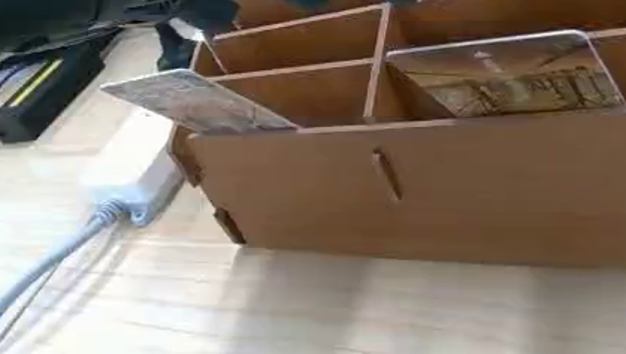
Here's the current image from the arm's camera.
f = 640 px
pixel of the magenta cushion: Not in this picture
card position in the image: <194, 100>
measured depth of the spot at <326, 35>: 0.240 m
